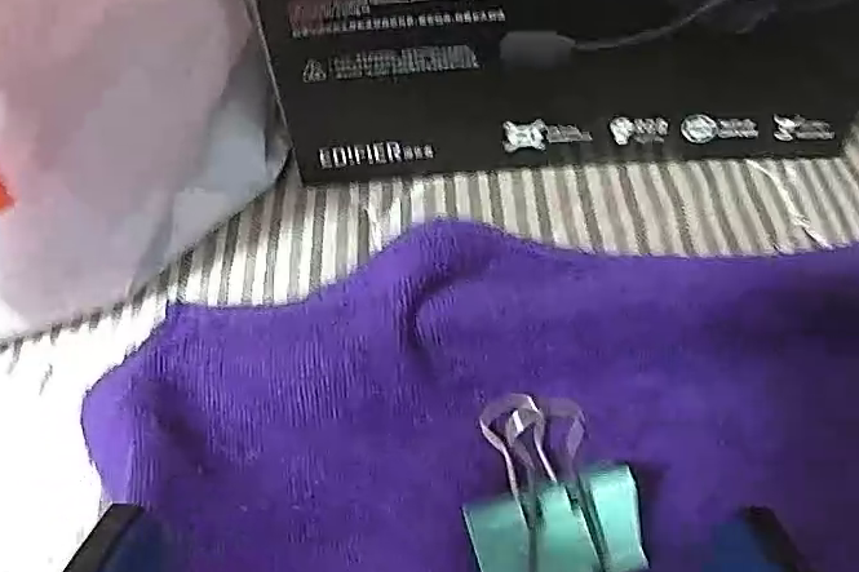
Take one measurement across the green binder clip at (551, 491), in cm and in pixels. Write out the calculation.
Physical span ≈ 4.2 cm
Edges: (464, 516), (629, 469)
Span in pixels = √((629 - 464)² + (516 - 469)²) = 172 px
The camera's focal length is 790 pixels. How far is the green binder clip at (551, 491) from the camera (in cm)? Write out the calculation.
Depth = focal length · physical span / span in pixels = 790 · 4.2 / 172 = 19.3 cm
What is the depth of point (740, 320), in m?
0.210
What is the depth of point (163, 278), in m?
0.270
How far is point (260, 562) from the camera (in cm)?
19.6
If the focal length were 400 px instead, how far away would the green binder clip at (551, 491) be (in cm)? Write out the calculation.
Depth = focal length · physical span / span in pixels = 400 · 4.2 / 172 = 9.8 cm
